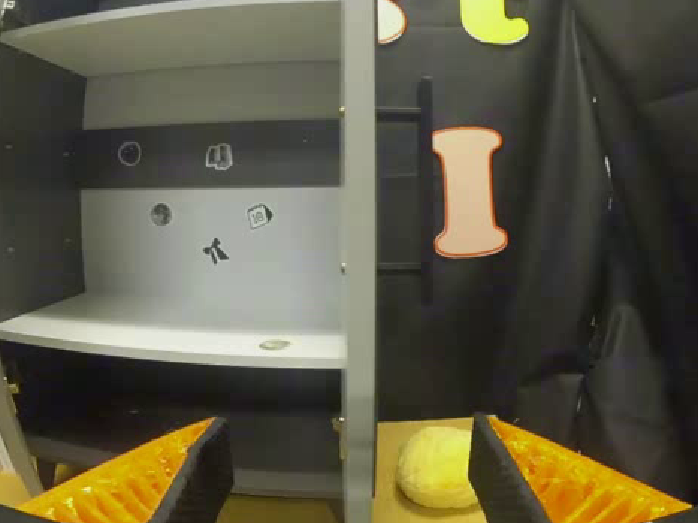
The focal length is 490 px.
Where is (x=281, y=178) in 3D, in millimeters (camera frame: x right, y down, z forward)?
(-118, -163, 820)

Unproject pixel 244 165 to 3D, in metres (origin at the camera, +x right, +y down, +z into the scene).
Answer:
(-0.184, -0.190, 0.813)

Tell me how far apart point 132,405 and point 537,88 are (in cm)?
119.2

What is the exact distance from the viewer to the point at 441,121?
1.03 metres

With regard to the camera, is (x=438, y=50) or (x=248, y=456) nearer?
(x=248, y=456)

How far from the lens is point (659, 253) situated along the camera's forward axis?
2.539 ft

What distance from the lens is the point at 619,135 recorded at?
858 millimetres

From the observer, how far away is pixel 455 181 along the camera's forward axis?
1.05 metres

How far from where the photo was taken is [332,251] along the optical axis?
2.776ft

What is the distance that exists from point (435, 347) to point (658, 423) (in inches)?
22.28

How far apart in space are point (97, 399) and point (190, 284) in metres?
0.33

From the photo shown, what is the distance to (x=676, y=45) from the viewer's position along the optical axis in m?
0.56

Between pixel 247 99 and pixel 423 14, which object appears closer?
pixel 247 99

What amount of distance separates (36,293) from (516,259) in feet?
3.32

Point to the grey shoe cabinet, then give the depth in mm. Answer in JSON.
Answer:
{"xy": [186, 35], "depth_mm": 552}

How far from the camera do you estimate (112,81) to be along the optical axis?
2.496 feet

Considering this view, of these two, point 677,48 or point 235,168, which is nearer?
point 677,48

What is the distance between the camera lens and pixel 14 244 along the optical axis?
0.60 metres
